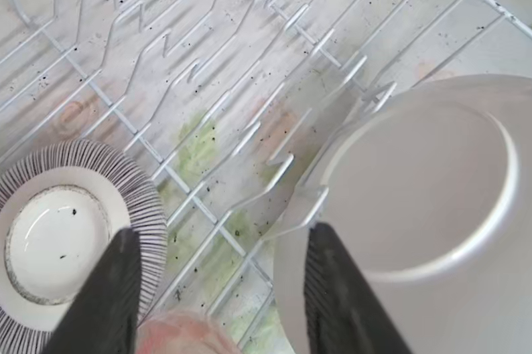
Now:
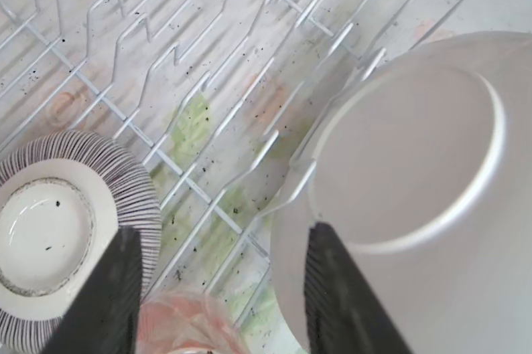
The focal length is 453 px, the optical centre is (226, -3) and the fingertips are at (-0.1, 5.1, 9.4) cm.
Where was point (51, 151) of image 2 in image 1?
[67, 159]
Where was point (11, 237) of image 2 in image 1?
[26, 242]
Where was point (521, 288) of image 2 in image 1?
[527, 329]
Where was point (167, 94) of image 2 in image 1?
[175, 110]
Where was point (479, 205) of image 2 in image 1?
[490, 244]
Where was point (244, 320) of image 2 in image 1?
[244, 345]
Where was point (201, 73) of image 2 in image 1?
[210, 93]
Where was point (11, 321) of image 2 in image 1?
[18, 330]
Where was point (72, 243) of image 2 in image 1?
[86, 254]
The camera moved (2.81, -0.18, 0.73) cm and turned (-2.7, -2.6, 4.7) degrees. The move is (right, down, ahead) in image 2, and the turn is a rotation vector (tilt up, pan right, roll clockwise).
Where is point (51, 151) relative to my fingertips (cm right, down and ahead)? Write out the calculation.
Match in image 1: (67, 159)
Lens distortion: small
With the camera's turn undone = (67, 159) rotated by (2.7, 2.6, -4.7) degrees = (104, 144)
Disparity in x = 104 - 51 = 53 px
Pixels from centre = 104 - 226 = -122 px
Depth = (focal length * move right - pixels from centre * move ahead) / disparity = (453 * 2.81 - (-122) * 0.73) / 53 = (1272.93 - (-89.06)) / 53 = 1361.99 / 53 = 25.7 cm
Right of the camera: about -9.9 cm
Down from the camera: about 8.2 cm
Offset = (right, down, depth) - fingertips = (-9.9, 8.2, 25.7) - (-0.1, 5.1, 9.4) = (-9.8, 3.1, 16.3) cm
Between the fingers? no
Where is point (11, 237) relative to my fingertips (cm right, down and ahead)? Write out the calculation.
Match in image 1: (26, 242)
Lens distortion: small
With the camera's turn undone = (26, 242) rotated by (2.7, 2.6, -4.7) degrees = (73, 225)
Disparity in x = 73 - 11 = 62 px
Pixels from centre = 73 - 226 = -153 px
Depth = (focal length * move right - pixels from centre * move ahead) / disparity = (453 * 2.81 - (-153) * 0.73) / 62 = (1272.93 - (-111.69)) / 62 = 1384.62 / 62 = 22.3 cm
Right of the camera: about -10.6 cm
Down from the camera: about 11.1 cm
Offset = (right, down, depth) - fingertips = (-10.6, 11.1, 22.3) - (-0.1, 5.1, 9.4) = (-10.5, 6.0, 12.9) cm
Between the fingers? no
